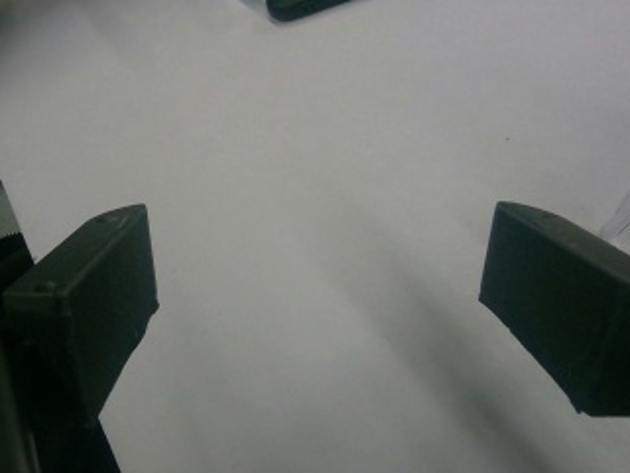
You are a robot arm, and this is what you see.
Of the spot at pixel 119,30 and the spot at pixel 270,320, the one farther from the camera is the spot at pixel 119,30.
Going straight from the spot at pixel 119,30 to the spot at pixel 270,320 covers 23.6cm.
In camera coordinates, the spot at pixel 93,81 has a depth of 26.0cm.
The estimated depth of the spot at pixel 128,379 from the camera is 16.4cm.
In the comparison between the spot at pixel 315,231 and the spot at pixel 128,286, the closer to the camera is the spot at pixel 128,286.
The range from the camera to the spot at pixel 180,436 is 14.9cm.
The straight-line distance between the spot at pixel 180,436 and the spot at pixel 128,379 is 3.3cm.
